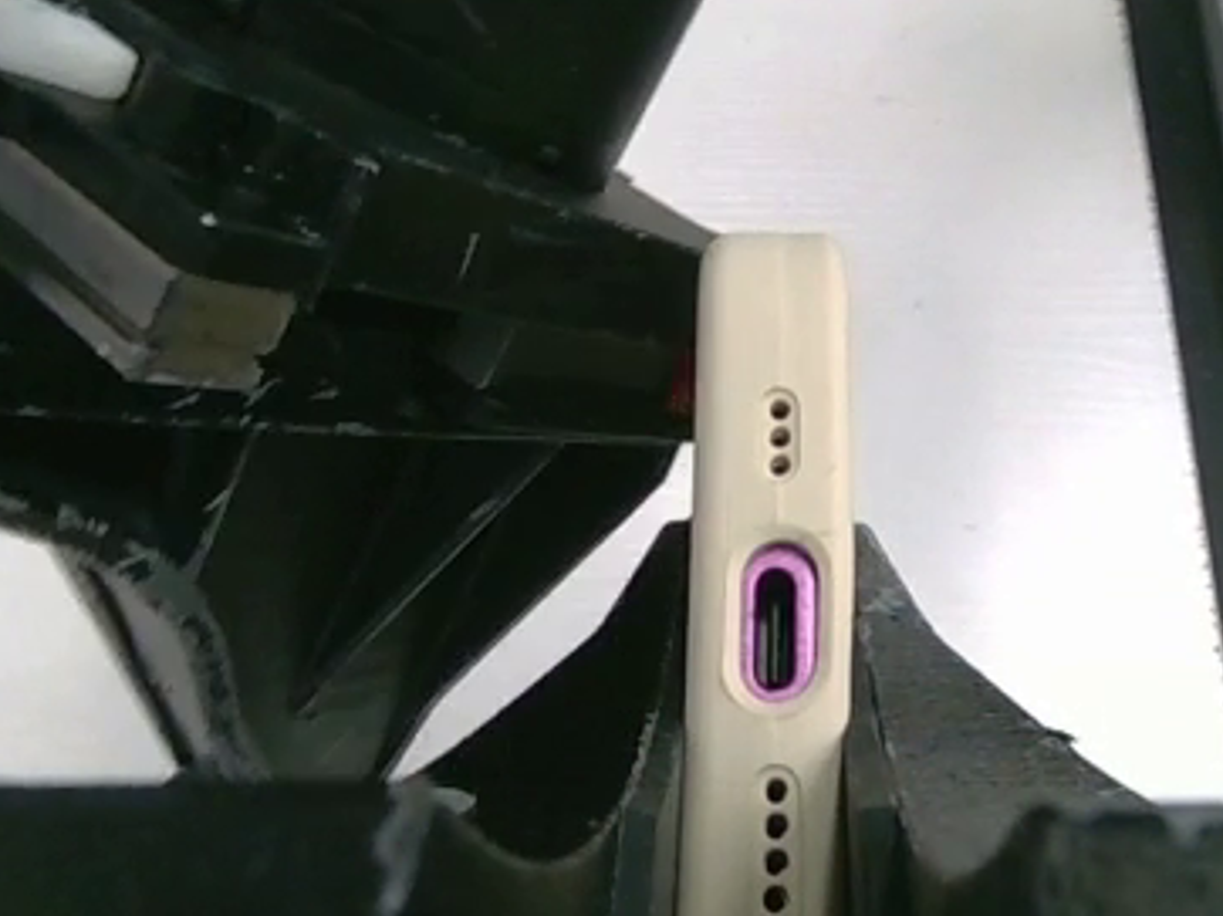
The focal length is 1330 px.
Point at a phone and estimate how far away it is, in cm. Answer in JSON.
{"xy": [761, 897], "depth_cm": 8.9}
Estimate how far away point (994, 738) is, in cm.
8.8
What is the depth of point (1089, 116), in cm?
46.7
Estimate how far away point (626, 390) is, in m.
0.135
